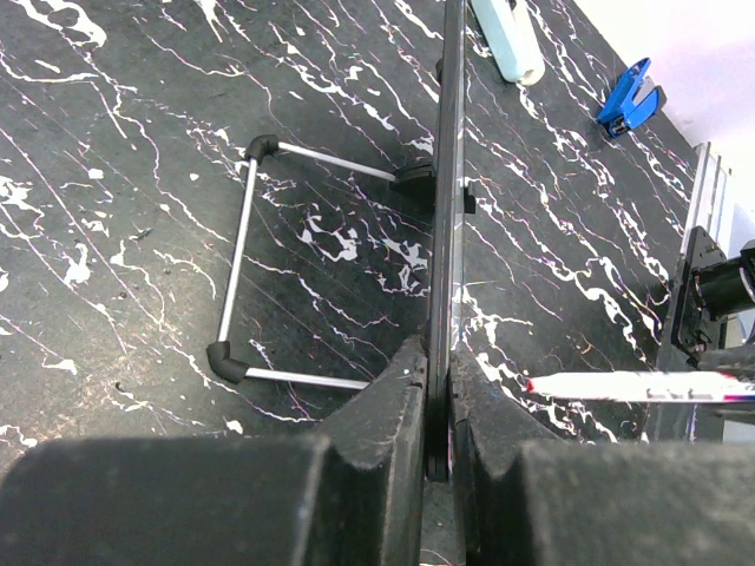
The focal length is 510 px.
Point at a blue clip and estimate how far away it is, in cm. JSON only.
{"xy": [632, 103], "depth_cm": 61.8}
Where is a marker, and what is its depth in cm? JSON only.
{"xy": [615, 386], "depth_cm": 16.7}
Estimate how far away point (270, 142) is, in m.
0.331
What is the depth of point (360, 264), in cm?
34.8
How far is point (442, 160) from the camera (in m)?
0.148
